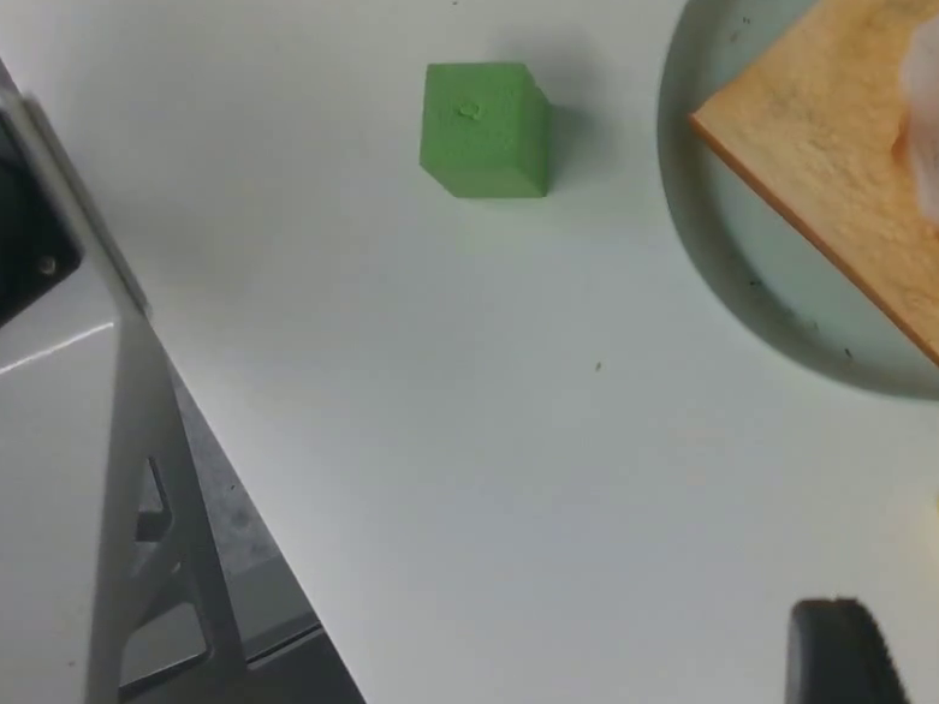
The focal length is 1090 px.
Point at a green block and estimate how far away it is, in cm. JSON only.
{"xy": [482, 106], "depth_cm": 36.0}
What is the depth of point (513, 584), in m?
0.374
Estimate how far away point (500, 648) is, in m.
0.373
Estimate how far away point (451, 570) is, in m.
0.380
